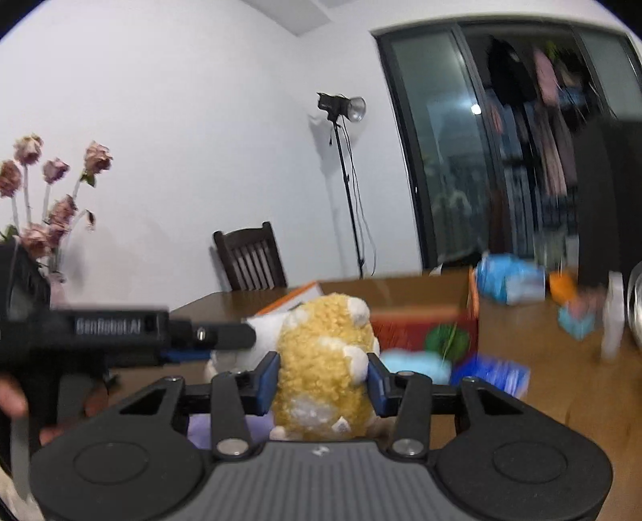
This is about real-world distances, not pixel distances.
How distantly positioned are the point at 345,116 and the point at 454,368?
1764 millimetres

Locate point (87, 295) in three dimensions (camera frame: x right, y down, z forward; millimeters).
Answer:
(-665, 14, 658)

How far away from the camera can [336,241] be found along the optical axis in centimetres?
214.9

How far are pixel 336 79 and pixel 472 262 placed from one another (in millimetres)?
1583

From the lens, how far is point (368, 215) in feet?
6.480

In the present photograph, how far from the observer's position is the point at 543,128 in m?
1.993

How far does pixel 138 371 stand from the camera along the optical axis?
1.569 feet

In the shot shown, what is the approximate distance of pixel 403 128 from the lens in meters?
1.773

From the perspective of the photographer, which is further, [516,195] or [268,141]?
[516,195]

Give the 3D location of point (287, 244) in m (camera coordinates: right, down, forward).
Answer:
(-0.185, -0.249, 1.602)

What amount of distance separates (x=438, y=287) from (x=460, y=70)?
196.4cm

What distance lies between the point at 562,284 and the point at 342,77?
2031 millimetres

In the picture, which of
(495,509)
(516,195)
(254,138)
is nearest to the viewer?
(495,509)

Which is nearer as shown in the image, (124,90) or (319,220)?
(124,90)

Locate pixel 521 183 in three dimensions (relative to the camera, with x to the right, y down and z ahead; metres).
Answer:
(2.333, -1.248, 2.747)

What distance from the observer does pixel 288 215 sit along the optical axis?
1627 mm

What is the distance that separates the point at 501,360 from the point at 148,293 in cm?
95.7

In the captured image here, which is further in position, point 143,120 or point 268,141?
point 268,141

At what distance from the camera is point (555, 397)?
0.218 metres

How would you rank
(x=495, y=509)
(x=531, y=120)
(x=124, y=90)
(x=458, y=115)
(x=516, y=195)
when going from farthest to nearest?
(x=516, y=195), (x=531, y=120), (x=458, y=115), (x=124, y=90), (x=495, y=509)

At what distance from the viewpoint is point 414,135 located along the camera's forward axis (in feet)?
5.821

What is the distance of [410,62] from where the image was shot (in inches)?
63.44

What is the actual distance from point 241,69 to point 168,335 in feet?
5.468
